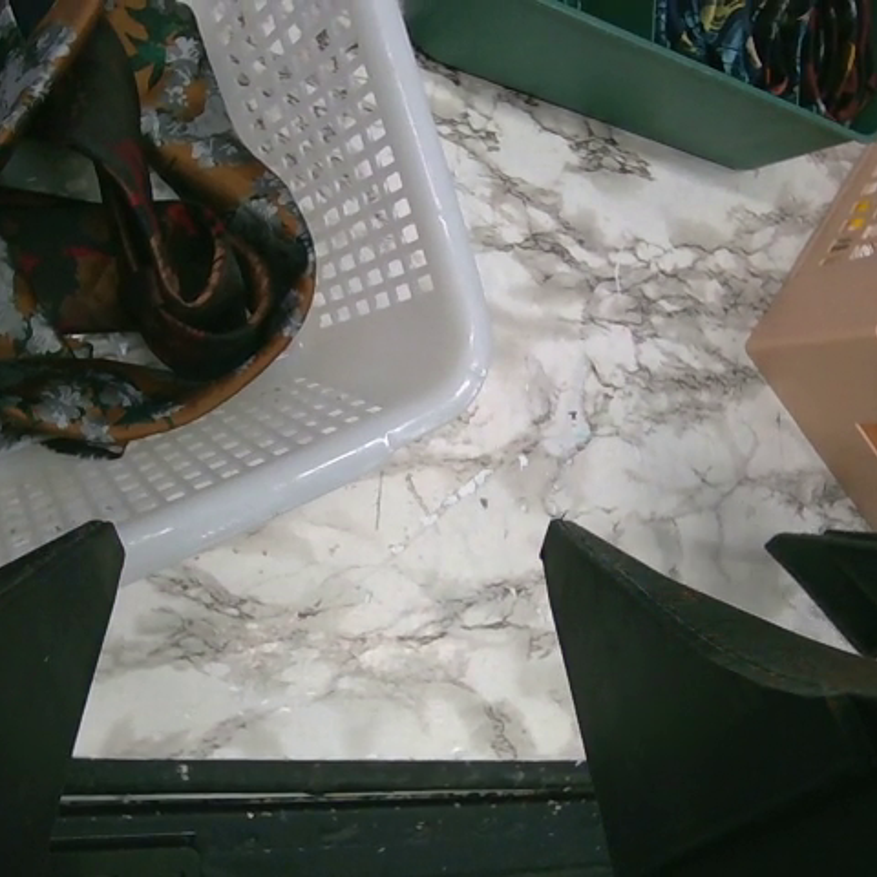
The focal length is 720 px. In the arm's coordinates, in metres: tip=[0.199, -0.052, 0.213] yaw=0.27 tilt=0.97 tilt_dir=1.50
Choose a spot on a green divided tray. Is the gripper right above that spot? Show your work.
Green divided tray: at (596, 63)
Going straight down, the gripper lands at: (214, 508)
Error right in the image ≈ 0.211 m
Error up in the image ≈ 0.223 m
Image right, in the arm's axes = (cos(yaw), sin(yaw)) = (cos(0.27), sin(0.27)) = (0.964, 0.267)
Image up, in the arm's axes = (-sin(yaw), cos(yaw)) = (-0.267, 0.964)
Move = error right * image right + error up * image up = 0.211 * (0.964, 0.267) + 0.223 * (-0.267, 0.964) = (0.144, 0.271) m
Target = tip + move = (0.199, -0.052) + (0.144, 0.271) = (0.343, 0.219) m
Length of the move = sqrt(0.144^2 + 0.271^2) = 0.307 m
Lined up (within 0.02 m)? 0.307 >= 0.02, so no
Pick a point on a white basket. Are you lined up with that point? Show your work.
White basket: at (318, 77)
Going straight down, the gripper lands at: (214, 508)
Error right in the image ≈ 0.049 m
Error up in the image ≈ 0.171 m
Image right, in the arm's axes = (cos(yaw), sin(yaw)) = (cos(0.27), sin(0.27)) = (0.964, 0.267)
Image up, in the arm's axes = (-sin(yaw), cos(yaw)) = (-0.267, 0.964)
Move = error right * image right + error up * image up = 0.049 * (0.964, 0.267) + 0.171 * (-0.267, 0.964) = (0.002, 0.178) m
Target = tip + move = (0.199, -0.052) + (0.002, 0.178) = (0.201, 0.126) m
Length of the move = sqrt(0.002^2 + 0.178^2) = 0.178 m
Lined up (within 0.02 m)? 0.178 >= 0.02, so no
